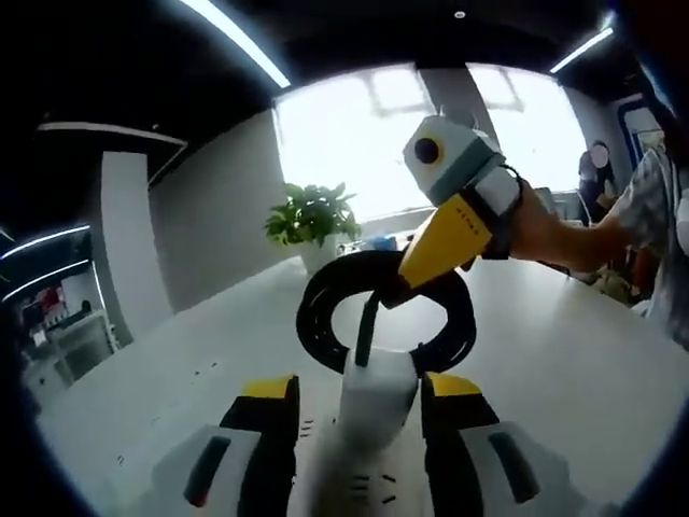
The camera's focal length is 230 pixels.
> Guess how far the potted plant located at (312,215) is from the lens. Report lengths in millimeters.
767 mm.
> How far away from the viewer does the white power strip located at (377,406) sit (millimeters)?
95 mm.
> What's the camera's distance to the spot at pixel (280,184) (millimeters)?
2076 mm.
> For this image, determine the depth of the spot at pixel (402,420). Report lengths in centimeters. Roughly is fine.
10 cm.
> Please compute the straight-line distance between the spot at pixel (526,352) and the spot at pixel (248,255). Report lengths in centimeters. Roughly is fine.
247 cm.
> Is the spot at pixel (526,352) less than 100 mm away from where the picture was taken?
Nope.
